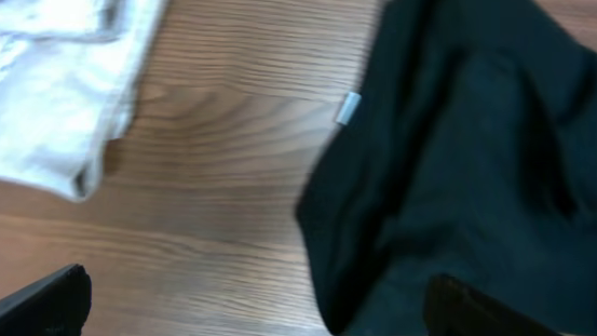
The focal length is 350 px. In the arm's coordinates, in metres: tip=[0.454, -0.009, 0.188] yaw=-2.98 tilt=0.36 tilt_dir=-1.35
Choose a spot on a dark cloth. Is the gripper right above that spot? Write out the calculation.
Dark cloth: at (453, 190)
Going straight down, the gripper lands at: (262, 179)
Gap right in the picture: about 0.152 m
Gap up in the picture: about -0.006 m
Picture right, in the arm's axes = (cos(yaw), sin(yaw)) = (cos(-2.98), sin(-2.98)) = (-0.987, -0.161)
Picture up, in the arm's axes = (-sin(yaw), cos(yaw)) = (0.161, -0.987)
Move = gap right * picture right + gap up * picture up = 0.152 * (-0.987, -0.161) + (-0.006) * (0.161, -0.987) = (-0.151, -0.019) m
New position = tip + move = (0.454, -0.009) + (-0.151, -0.019) = (0.303, -0.028) m
Length of the move = sqrt((-0.151)^2 + (-0.019)^2) = 0.152 m
Lined up (within 0.02 m)? 0.152 >= 0.02, so no
